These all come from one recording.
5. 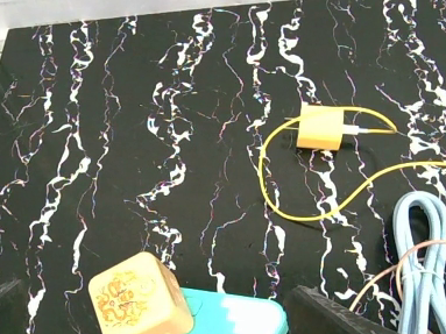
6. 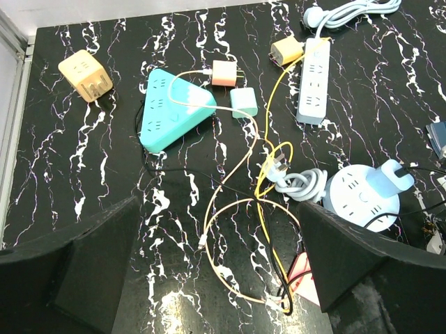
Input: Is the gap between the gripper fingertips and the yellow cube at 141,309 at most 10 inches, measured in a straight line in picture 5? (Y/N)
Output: Y
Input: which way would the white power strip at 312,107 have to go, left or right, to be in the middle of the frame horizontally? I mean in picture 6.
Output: left
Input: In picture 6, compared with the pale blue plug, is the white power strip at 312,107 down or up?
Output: up
